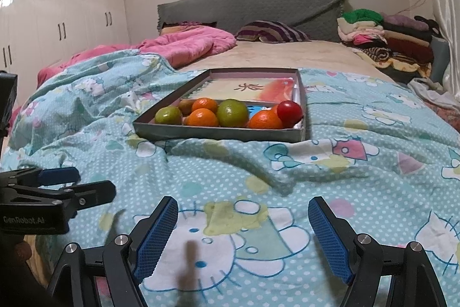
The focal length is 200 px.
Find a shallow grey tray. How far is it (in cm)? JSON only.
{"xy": [145, 125], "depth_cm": 23.4}
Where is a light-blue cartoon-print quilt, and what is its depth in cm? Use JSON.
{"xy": [242, 269], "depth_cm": 11.3}
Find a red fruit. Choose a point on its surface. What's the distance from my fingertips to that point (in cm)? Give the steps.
Where the fingertips would meet: pixel (246, 200), depth ≈ 12.9 cm
Red fruit: pixel (289, 111), depth ≈ 21.1 cm
Ahead = object depth − fingertip depth = 21.1 − 12.9 = 8.2 cm
Right of the fingertips ≈ 4.8 cm
Down from the fingertips ≈ -7.5 cm
Total distance = √(ahead² + right² + down²) = √(8.2² + 4.8² + (-7.5)²) = 12.1 cm
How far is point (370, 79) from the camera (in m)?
0.446
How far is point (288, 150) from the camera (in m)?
0.193
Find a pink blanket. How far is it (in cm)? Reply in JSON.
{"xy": [192, 44], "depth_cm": 86.5}
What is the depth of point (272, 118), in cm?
21.1
